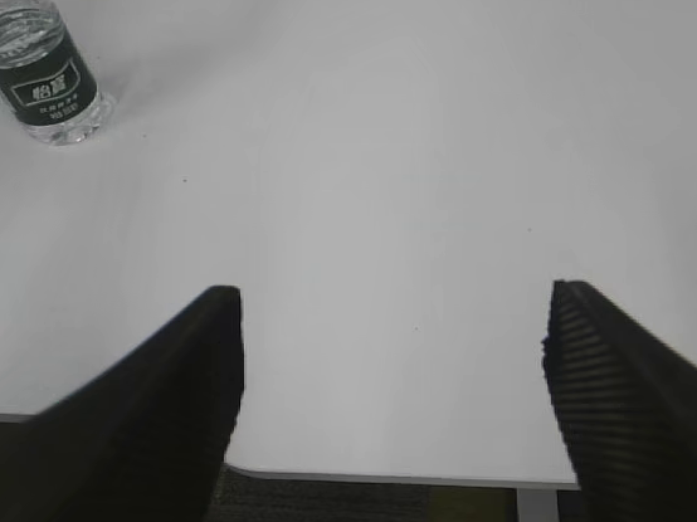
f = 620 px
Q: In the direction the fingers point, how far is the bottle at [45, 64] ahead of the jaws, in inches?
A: around 11.2 inches
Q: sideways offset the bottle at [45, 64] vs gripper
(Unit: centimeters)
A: left by 20.9 centimeters
